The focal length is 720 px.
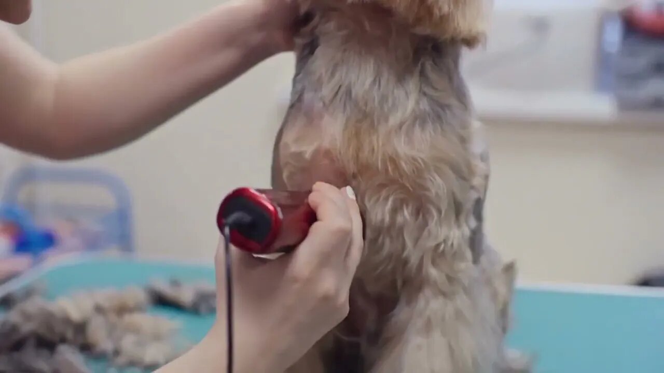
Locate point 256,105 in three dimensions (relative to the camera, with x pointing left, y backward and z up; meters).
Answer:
(0.20, -1.91, 0.21)

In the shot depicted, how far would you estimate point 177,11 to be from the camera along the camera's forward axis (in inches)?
75.2

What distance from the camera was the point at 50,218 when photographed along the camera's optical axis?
213cm

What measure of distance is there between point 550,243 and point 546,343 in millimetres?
852

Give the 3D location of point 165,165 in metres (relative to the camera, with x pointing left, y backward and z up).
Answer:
(0.47, -2.03, 0.06)

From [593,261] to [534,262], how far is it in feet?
0.47

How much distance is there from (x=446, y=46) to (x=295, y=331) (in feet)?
1.01

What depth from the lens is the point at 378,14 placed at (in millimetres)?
688

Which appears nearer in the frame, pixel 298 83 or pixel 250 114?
pixel 298 83

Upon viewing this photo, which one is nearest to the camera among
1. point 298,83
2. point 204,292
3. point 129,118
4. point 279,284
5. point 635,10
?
point 279,284

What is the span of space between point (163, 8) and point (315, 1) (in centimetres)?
131

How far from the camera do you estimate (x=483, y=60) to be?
69.0 inches

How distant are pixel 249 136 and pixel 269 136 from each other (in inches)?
2.1

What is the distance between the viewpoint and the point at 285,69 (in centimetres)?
185

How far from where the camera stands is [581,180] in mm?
1779

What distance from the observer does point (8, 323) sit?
0.99 m

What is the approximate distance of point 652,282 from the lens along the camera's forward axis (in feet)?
5.54

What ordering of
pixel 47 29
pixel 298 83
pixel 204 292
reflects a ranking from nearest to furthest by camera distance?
pixel 298 83 → pixel 204 292 → pixel 47 29

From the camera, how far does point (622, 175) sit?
1.75 m

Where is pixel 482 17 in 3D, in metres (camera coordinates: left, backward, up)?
(-0.14, -0.69, 0.16)

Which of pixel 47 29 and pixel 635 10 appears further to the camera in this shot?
pixel 47 29

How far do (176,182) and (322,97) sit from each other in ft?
4.62

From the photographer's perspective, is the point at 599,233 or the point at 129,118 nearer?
the point at 129,118
